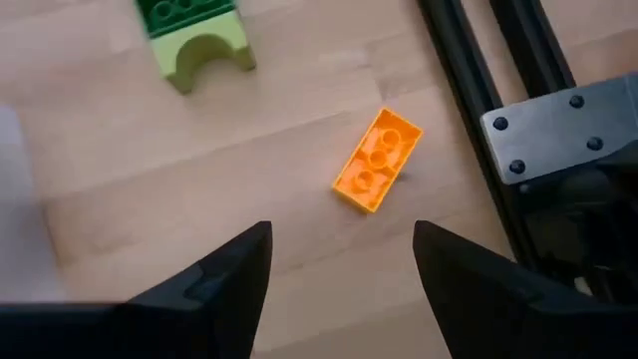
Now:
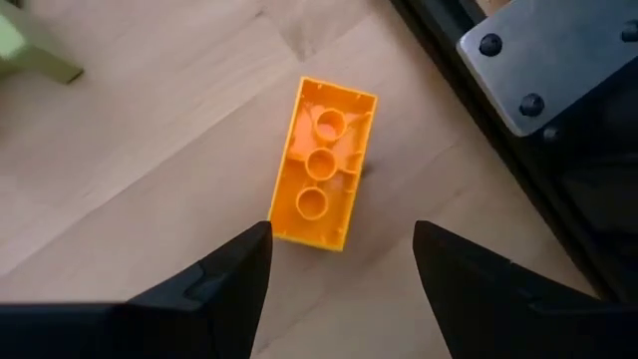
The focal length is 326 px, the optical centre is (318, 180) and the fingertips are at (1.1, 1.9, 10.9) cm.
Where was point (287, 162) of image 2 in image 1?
[358, 151]
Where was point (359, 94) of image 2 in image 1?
[412, 126]
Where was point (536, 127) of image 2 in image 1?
[517, 181]
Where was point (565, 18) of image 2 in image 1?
[554, 122]
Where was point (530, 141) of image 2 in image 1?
[511, 188]
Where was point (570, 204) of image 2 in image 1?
[527, 237]
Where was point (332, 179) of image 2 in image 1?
[381, 170]
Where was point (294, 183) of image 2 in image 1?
[358, 165]
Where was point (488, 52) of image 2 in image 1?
[498, 127]
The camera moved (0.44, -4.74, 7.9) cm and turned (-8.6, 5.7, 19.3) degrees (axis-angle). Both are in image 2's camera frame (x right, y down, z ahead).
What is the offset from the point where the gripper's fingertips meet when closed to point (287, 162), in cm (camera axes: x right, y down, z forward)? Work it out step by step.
In image 1: (358, 151)
Lens distortion: small
Corrected for the turn = (358, 151) rotated by (8.6, -5.7, -19.3) degrees = (306, 95)
Disparity in y = 95 - 162 = -67 px
Pixels from centre = 95 - 180 = -85 px
Depth = (focal length × move down - pixels from centre × move ahead) / disparity = (326 × (-4.74) - (-85) × 7.9) / (-67) = (-1545.24 - (-671.5)) / (-67) = -873.74 / (-67) = 13.0 cm
Right of the camera = (x - centre x) × depth / focal length = (287 - 318) × 13.0 / 326 = -1.2 cm
Down from the camera = (y - centre y) × depth / focal length = (162 - 180) × 13.0 / 326 = -0.7 cm
Offset = (right, down, depth) - fingertips = (-1.2, -0.7, 13.0) - (1.1, 1.9, 10.9) = (-2.3, -2.6, 2.1) cm
Between the fingers? no
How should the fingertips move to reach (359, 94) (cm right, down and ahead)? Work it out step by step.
In image 1: (412, 126)
Lens distortion: small
Corrected for the turn = (412, 126) rotated by (8.6, -5.7, -19.3) degrees = (350, 53)
Disparity in y = 53 - 94 = -41 px
Pixels from centre = 53 - 180 = -127 px
Depth = (focal length × move down - pixels from centre × move ahead) / disparity = (326 × (-4.74) - (-127) × 7.9) / (-41) = (-1545.24 - (-1003.3)) / (-41) = -541.94 / (-41) = 13.2 cm
Right of the camera = (x - centre x) × depth / focal length = (359 - 318) × 13.2 / 326 = 1.7 cm
Down from the camera = (y - centre y) × depth / focal length = (94 - 180) × 13.2 / 326 = -3.5 cm
Offset = (right, down, depth) - fingertips = (1.7, -3.5, 13.2) - (1.1, 1.9, 10.9) = (0.6, -5.4, 2.3) cm
Between the fingers? no
